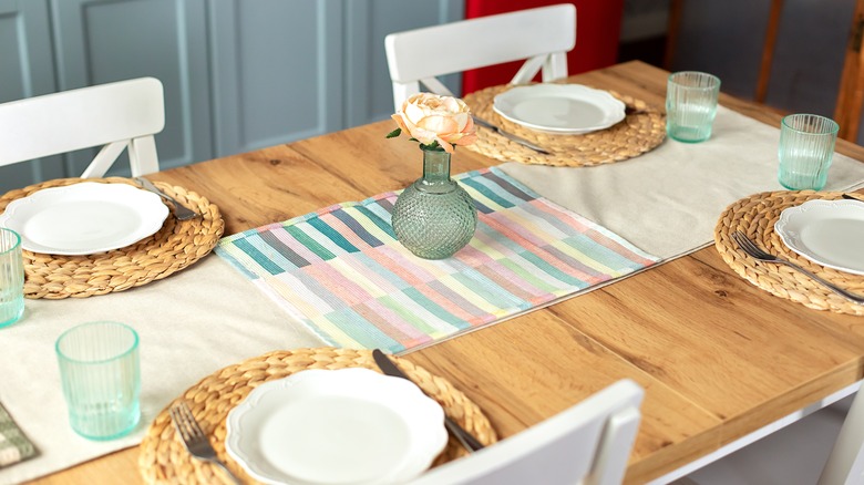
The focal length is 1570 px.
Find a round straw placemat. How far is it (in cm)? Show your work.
Position in the image: (568, 147)
Edges: (477, 134), (664, 138)
Size in pixels = √((664 - 477)² + (138 - 134)²) = 187 px
Physical size ≈ 29.2 cm
Depth = focal length · physical size / size in pixels = 1570 · 29.2 / 187 = 245.2 cm
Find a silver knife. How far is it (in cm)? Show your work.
Position in the image: (448, 421)
Edges: (372, 351), (480, 449)
Size in pixels = √((480 - 372)² + (449 - 351)²) = 146 px
Physical size ≈ 16.2 cm
Depth = focal length · physical size / size in pixels = 1570 · 16.2 / 146 = 174.2 cm
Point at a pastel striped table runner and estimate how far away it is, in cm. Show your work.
Position in the image: (415, 290)
Edges: (223, 257), (655, 257)
Size in pixels = 655 - 223 = 432 px
Physical size ≈ 57.7 cm
Depth = focal length · physical size / size in pixels = 1570 · 57.7 / 432 = 209.7 cm
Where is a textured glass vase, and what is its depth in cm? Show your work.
Position in the image: (434, 210)
Edges: (433, 258), (436, 150)
Size in pixels = √((436 - 433)² + (258 - 150)²) = 108 px
Physical size ≈ 14.4 cm
Depth = focal length · physical size / size in pixels = 1570 · 14.4 / 108 = 209.3 cm
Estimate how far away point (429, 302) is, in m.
2.02
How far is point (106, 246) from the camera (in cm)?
207.4
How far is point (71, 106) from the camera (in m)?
2.39
